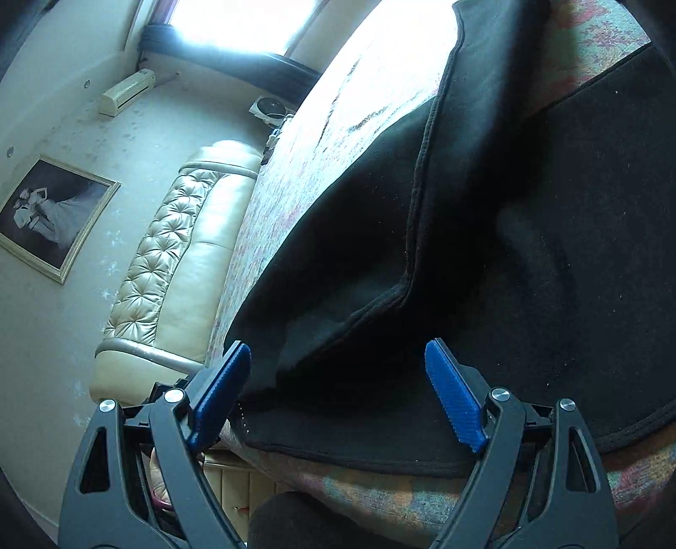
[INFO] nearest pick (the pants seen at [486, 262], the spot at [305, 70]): The pants seen at [486, 262]
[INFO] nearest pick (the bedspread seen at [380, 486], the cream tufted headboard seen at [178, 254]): The bedspread
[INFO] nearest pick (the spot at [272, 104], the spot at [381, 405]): The spot at [381, 405]
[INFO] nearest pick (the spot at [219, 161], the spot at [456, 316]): The spot at [456, 316]
